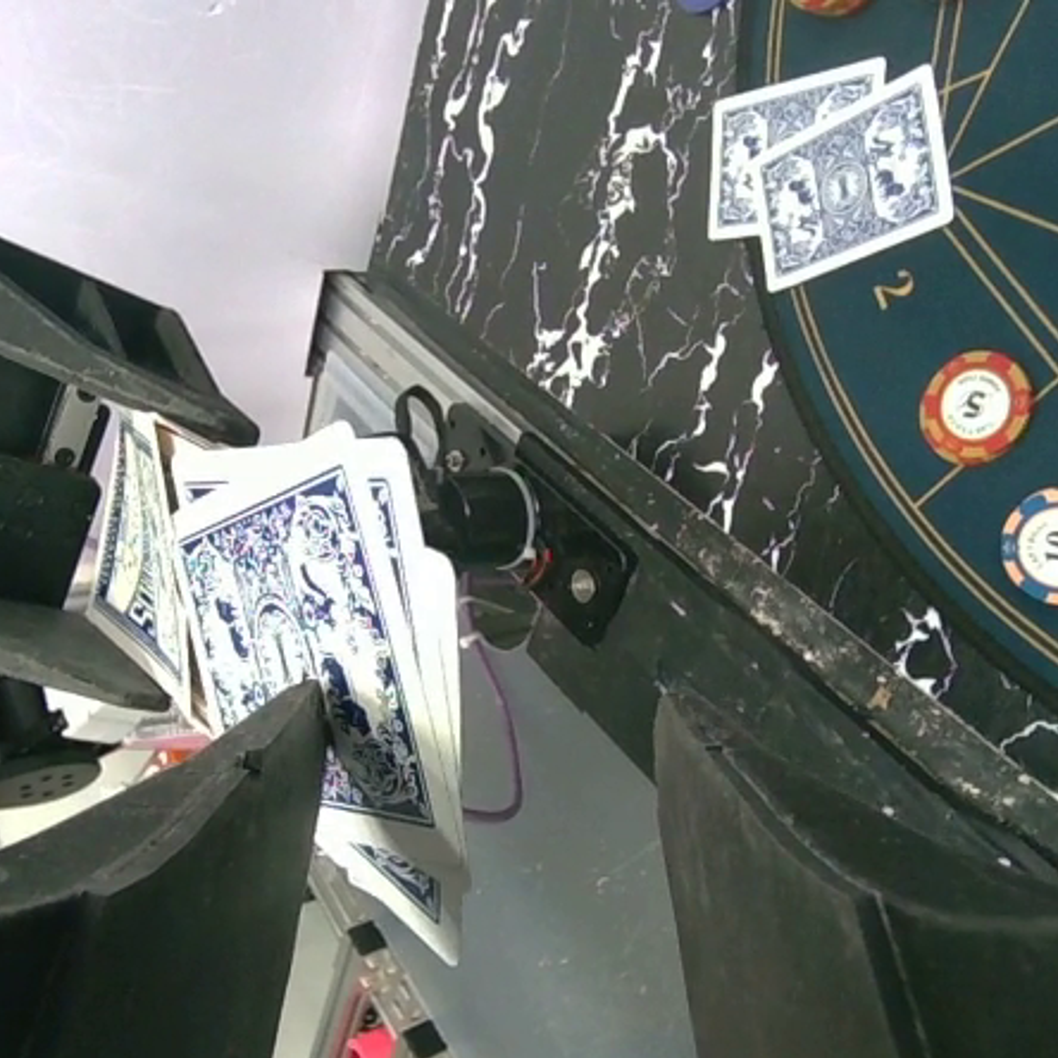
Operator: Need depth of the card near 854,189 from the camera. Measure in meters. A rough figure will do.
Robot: Depth: 0.39 m.
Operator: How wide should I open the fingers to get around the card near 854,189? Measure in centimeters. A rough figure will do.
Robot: Approximately 8 cm.
